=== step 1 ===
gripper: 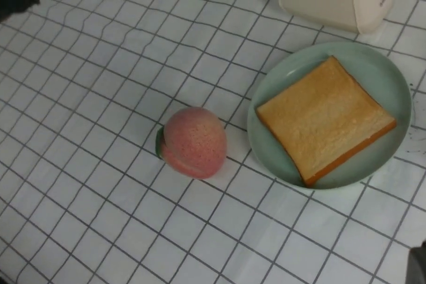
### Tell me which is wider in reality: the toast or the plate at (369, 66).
the plate

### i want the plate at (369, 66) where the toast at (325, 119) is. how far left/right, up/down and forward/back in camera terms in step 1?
left: 54 millimeters, then down: 65 millimeters, then back: 27 millimeters

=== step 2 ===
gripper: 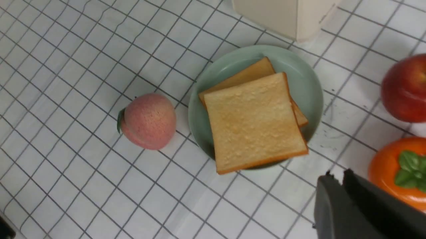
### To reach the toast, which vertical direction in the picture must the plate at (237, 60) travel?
down

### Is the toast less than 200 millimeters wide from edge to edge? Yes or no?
yes

